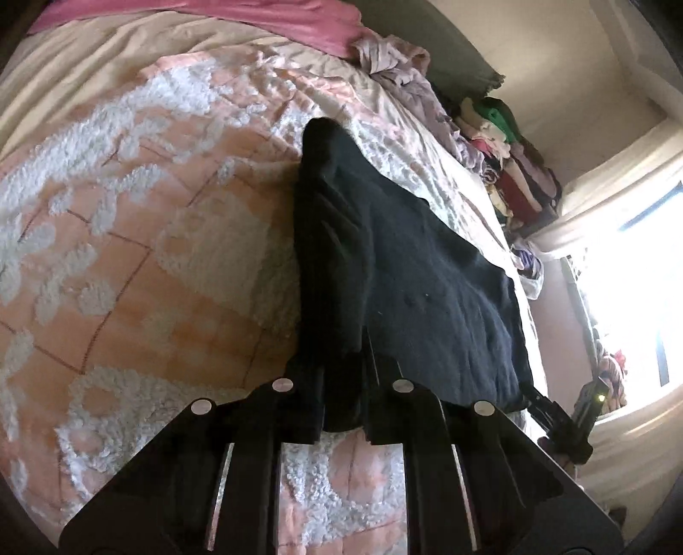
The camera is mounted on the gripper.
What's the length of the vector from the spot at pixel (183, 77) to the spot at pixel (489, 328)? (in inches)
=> About 17 in
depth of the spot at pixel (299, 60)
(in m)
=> About 0.39 m
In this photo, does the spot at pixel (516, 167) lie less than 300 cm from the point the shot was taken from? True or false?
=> True
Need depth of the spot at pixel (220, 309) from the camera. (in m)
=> About 0.13 m
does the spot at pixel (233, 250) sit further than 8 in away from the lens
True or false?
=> False
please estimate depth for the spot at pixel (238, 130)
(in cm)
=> About 19 cm
